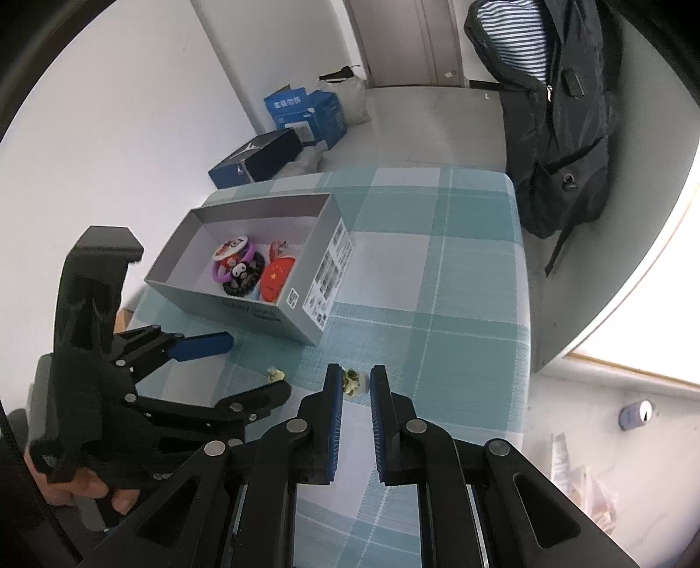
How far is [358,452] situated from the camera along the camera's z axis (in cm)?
14.9

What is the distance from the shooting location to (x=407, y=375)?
0.547 ft

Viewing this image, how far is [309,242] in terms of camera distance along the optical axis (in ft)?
0.54

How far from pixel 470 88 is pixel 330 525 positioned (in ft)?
8.21

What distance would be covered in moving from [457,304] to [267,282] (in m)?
0.15

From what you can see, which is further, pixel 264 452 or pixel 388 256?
pixel 388 256

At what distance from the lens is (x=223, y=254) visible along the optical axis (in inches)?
9.46

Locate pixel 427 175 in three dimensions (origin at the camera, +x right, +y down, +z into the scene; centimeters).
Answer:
(7.6, -13.8, 26.3)

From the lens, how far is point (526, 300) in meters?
0.17

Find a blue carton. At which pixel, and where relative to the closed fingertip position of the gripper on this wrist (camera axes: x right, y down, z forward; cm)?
(306, 114), offset (-24.7, -95.5, 93.4)

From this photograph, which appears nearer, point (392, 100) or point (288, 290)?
point (288, 290)

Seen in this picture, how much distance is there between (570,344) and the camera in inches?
13.86

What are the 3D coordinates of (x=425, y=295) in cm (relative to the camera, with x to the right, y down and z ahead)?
(5.0, -0.5, 19.3)

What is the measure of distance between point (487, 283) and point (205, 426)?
0.662 feet

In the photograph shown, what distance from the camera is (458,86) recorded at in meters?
1.56

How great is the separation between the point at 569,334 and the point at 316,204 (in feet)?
1.49

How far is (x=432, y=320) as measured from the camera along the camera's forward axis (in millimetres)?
181

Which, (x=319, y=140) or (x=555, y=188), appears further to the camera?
(x=319, y=140)
